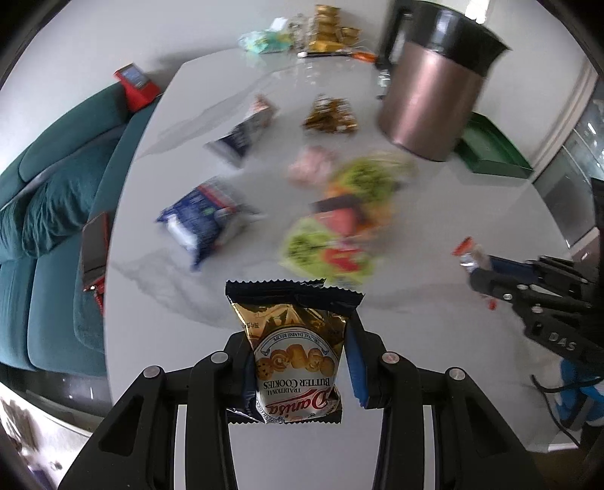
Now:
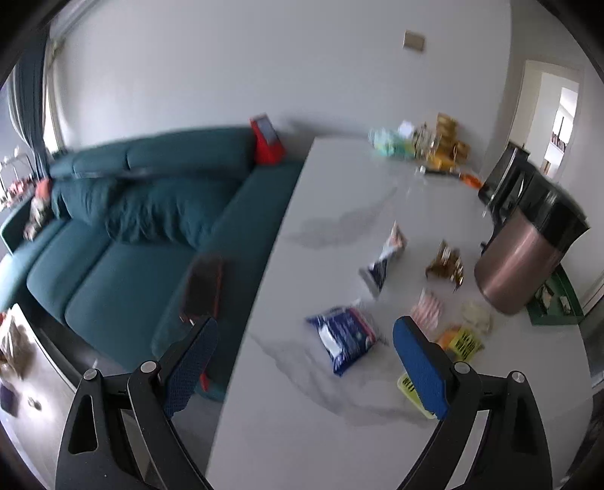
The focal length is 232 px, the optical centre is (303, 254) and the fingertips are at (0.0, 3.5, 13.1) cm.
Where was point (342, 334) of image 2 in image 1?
[191, 217]
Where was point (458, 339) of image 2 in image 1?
[357, 175]
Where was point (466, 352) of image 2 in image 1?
[375, 190]
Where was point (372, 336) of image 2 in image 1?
[231, 206]
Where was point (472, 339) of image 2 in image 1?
[381, 172]
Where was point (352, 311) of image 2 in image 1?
[201, 186]
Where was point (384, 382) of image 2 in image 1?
[267, 264]
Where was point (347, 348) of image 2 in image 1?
[200, 230]
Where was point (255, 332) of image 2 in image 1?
[114, 259]
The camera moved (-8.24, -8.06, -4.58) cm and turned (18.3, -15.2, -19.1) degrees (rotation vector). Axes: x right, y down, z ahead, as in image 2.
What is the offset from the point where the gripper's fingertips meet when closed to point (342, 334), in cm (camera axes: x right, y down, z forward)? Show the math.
Same point in image 1: (191, 217)
Lens distortion: too large to triangulate
Depth: about 23.8 cm
Right of the camera: about 4.2 cm
Down from the camera: about 8.7 cm
Offset = (right, down, depth) - fingertips = (4.2, 8.7, 23.8) - (0.0, 3.5, 13.1) = (4.2, 5.2, 10.7) cm
Between the fingers? no
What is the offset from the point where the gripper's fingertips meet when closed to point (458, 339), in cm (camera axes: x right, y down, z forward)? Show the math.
Same point in image 1: (357, 175)
Lens distortion: too large to triangulate
Depth: about 20.0 cm
Right of the camera: about 17.0 cm
Down from the camera: about 9.3 cm
Offset = (right, down, depth) - fingertips = (17.0, 9.3, 20.0) - (0.0, 3.5, 13.1) = (17.0, 5.8, 6.9) cm
Between the fingers? no
